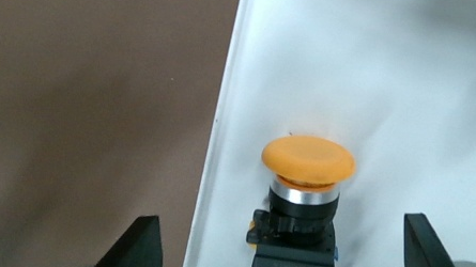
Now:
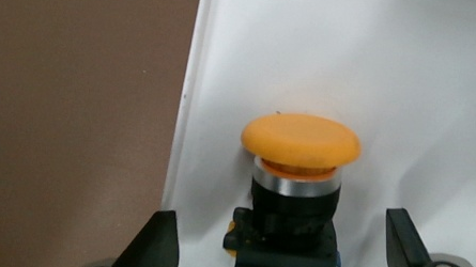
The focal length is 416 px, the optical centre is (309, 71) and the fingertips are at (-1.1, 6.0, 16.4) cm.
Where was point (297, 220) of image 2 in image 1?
[304, 222]
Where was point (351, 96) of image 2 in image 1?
[352, 120]
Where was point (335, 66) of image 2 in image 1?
[340, 95]
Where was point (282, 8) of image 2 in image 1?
[299, 49]
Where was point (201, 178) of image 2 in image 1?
[229, 185]
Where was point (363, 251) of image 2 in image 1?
[358, 247]
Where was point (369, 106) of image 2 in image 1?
[367, 128]
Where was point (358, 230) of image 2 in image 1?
[355, 229]
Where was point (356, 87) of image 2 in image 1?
[357, 112]
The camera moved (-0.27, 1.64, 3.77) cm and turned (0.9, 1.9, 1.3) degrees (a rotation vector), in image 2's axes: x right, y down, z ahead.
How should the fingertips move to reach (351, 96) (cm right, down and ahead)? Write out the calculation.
In image 1: (352, 120)
Lens distortion: small
Corrected for the turn = (352, 120) rotated by (-0.9, -1.9, -1.3) degrees = (339, 126)
Disparity in y = 126 - 96 = 30 px
Pixels from centre = 126 - 71 = 55 px
Depth = (focal length * move down - pixels from centre * move ahead) / disparity = (416 * 1.64 - 55 * 3.77) / 30 = (682.24 - 207.35) / 30 = 474.89 / 30 = 15.8 cm
Right of the camera = (x - centre x) * depth / focal length = (351 - 309) * 15.8 / 416 = 1.6 cm
Down from the camera = (y - centre y) * depth / focal length = (96 - 71) * 15.8 / 416 = 0.9 cm
Offset = (right, down, depth) - fingertips = (1.6, 0.9, 15.8) - (-1.1, 6.0, 16.4) = (2.7, -5.1, -0.6) cm
Between the fingers? no
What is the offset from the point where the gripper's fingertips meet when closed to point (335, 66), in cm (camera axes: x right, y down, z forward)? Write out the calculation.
In image 1: (340, 95)
Lens distortion: small
Corrected for the turn = (340, 95) rotated by (-0.9, -1.9, -1.3) degrees = (327, 101)
Disparity in y = 101 - 66 = 35 px
Pixels from centre = 101 - 71 = 30 px
Depth = (focal length * move down - pixels from centre * move ahead) / disparity = (416 * 1.64 - 30 * 3.77) / 35 = (682.24 - 113.1) / 35 = 569.14 / 35 = 16.3 cm
Right of the camera = (x - centre x) * depth / focal length = (335 - 309) * 16.3 / 416 = 1.0 cm
Down from the camera = (y - centre y) * depth / focal length = (66 - 71) * 16.3 / 416 = -0.2 cm
Offset = (right, down, depth) - fingertips = (1.0, -0.2, 16.3) - (-1.1, 6.0, 16.4) = (2.1, -6.2, -0.1) cm
Between the fingers? no
